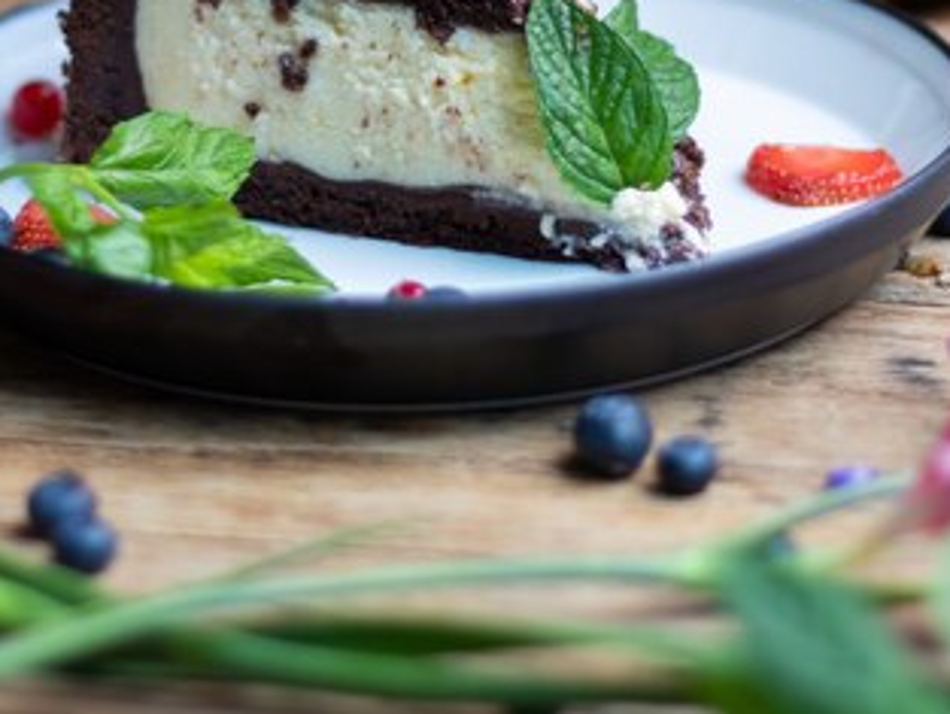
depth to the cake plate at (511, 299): 73.6 centimetres.
